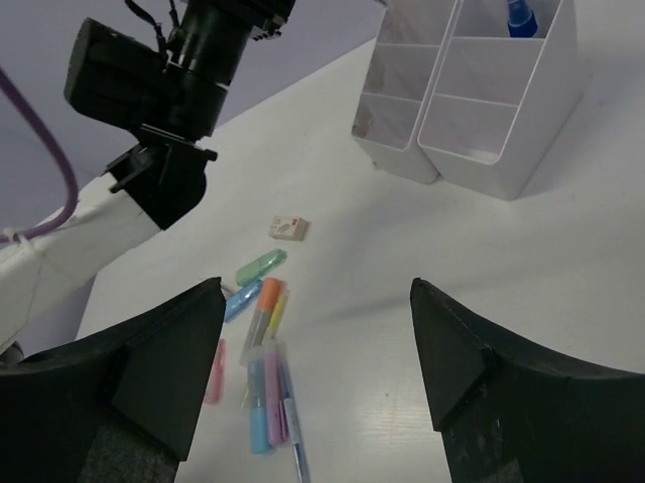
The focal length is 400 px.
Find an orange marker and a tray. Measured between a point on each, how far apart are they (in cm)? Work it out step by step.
Orange marker: pixel (261, 306), depth: about 51.2 cm
Tray: pixel (504, 161), depth: about 34.3 cm
Gap in the image plane: about 28.7 cm
Depth gap = 51.2 - 34.3 = 16.9 cm
Distance = sqrt(gap in the image plane^2 + depth gap^2) = sqrt(28.7^2 + 16.9^2) = 33.3 cm
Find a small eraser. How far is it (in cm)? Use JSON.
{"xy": [288, 227], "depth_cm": 54.6}
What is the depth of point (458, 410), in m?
0.095
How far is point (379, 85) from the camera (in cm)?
45.8
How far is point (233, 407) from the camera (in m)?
0.489
